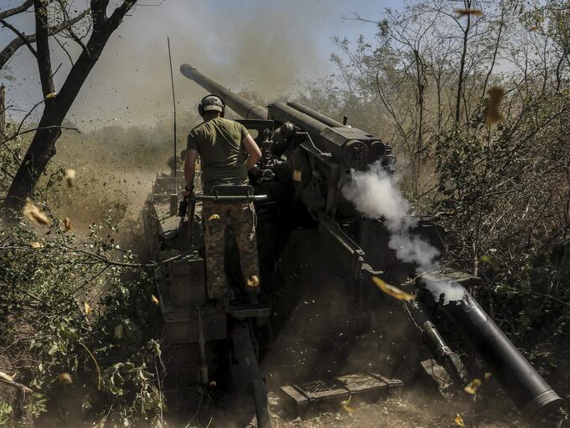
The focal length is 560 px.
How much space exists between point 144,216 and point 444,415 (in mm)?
7256

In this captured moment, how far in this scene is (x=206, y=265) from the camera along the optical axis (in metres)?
5.78

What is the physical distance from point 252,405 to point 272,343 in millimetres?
774

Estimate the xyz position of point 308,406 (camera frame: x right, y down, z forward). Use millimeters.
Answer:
(243, 1964, 5735)

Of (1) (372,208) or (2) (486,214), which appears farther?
(2) (486,214)

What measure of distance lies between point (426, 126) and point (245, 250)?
655 centimetres

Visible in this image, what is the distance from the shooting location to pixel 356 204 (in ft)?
18.9

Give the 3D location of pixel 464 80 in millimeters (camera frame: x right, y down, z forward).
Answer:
(3193, -2371, 9936)

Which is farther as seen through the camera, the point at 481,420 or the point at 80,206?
the point at 80,206

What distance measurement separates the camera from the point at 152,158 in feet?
64.5

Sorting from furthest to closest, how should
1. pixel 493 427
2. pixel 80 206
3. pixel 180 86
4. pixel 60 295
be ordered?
pixel 180 86 → pixel 80 206 → pixel 60 295 → pixel 493 427

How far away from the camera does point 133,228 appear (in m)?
12.0

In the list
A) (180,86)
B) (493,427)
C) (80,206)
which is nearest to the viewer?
(493,427)

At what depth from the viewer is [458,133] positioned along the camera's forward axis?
804 cm

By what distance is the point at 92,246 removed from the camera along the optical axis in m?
6.75

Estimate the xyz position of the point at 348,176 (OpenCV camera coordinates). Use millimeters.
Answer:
(637, -375, 5605)

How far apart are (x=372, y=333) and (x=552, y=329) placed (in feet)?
6.56

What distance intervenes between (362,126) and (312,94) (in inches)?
131

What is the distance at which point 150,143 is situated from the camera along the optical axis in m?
21.5

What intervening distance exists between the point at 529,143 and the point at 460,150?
3.22 feet

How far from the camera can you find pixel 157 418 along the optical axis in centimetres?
562

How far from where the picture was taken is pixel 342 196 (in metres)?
5.69
